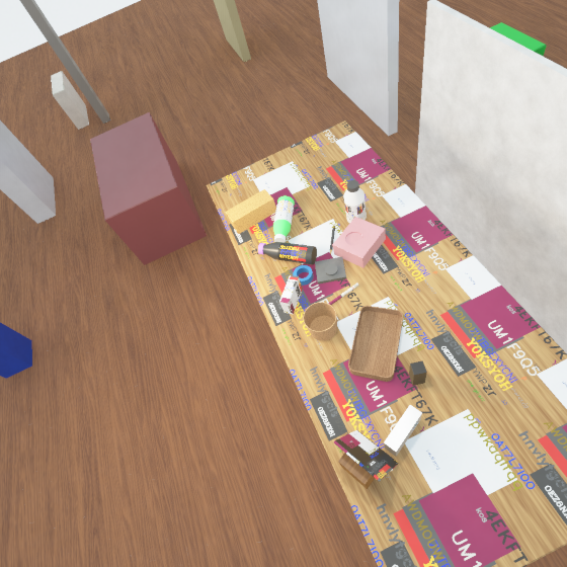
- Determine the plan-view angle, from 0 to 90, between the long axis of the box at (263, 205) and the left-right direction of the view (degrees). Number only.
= 30
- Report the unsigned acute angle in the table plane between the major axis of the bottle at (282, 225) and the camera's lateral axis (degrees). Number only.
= 83
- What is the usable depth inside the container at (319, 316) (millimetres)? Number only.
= 54
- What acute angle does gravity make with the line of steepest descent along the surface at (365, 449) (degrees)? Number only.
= 28
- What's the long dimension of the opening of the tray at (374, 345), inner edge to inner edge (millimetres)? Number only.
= 156
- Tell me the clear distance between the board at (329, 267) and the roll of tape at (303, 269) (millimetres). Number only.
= 9
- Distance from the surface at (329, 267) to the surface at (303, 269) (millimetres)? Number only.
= 69
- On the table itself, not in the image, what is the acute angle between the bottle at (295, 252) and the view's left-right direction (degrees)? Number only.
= 19
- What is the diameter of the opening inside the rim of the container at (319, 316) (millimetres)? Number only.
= 72
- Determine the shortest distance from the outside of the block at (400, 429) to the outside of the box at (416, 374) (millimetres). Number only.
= 54
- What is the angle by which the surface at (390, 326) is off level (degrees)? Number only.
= 0
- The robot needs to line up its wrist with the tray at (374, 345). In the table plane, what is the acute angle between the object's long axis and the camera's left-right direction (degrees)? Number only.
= 73
